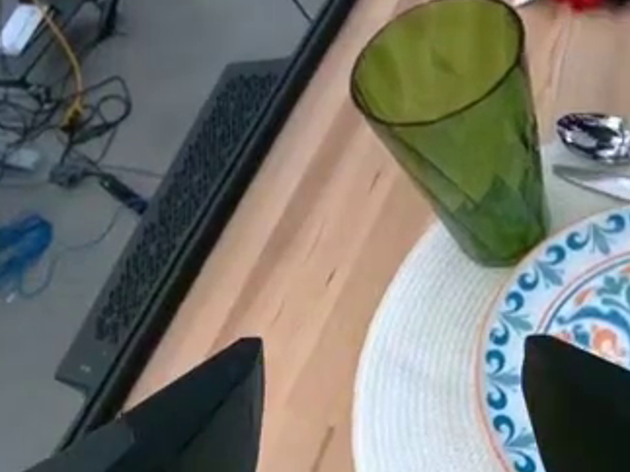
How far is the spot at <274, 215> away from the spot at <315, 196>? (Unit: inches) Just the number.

1.6

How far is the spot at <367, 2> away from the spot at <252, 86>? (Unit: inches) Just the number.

16.6

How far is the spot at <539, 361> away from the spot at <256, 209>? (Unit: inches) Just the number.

18.5

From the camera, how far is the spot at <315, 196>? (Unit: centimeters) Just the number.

53.3

